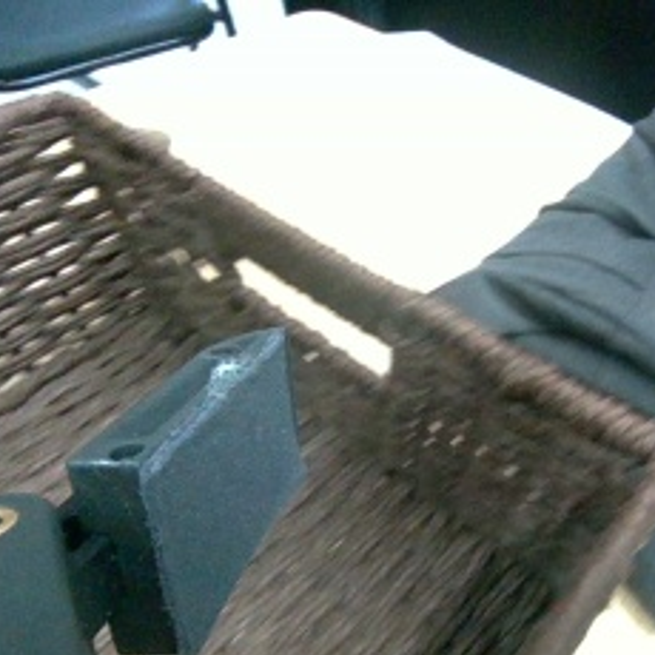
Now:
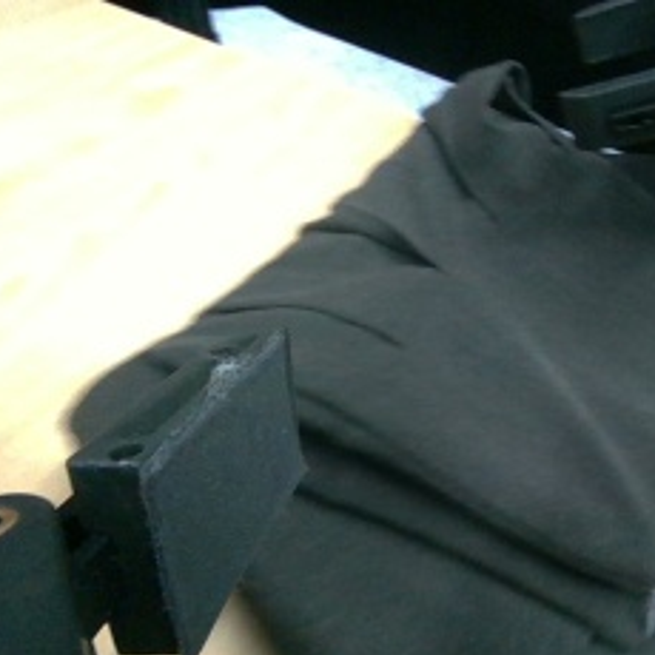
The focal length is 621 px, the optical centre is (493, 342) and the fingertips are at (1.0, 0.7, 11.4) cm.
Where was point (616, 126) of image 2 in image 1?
out of view
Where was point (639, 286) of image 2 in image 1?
out of view
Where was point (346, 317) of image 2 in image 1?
[601, 265]
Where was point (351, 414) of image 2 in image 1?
[622, 322]
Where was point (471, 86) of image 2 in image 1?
out of view
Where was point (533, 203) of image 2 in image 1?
out of view
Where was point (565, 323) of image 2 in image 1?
out of view
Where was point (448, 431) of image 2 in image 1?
out of view
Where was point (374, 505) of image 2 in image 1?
[629, 394]
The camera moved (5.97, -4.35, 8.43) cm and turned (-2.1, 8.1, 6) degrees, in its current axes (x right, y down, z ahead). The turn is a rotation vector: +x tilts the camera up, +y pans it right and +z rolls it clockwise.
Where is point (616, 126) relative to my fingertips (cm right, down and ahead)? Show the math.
Match in image 1: out of view, so can't triangulate
Depth by eye ≈ 23.4 cm
Right of the camera = (x - centre x) * depth / focal length = (616 - 493) * 23.4 / 621 = 4.6 cm
Down from the camera = (y - centre y) * depth / focal length = (126 - 342) * 23.4 / 621 = -8.1 cm
From the fingertips = (right, down, depth) - fingertips = (4.6, -8.1, 23.4) - (1.0, 0.7, 11.4) = (3.6, -8.8, 12.0) cm
Between the fingers? no
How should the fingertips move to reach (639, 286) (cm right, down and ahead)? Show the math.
Match in image 1: out of view, so can't triangulate
Depth by eye ≈ 28.3 cm
Right of the camera = (x - centre x) * depth / focal length = (639 - 493) * 28.3 / 621 = 6.7 cm
Down from the camera = (y - centre y) * depth / focal length = (286 - 342) * 28.3 / 621 = -2.6 cm
From the fingertips = (right, down, depth) - fingertips = (6.7, -2.6, 28.3) - (1.0, 0.7, 11.4) = (5.7, -3.3, 16.9) cm
Between the fingers? no
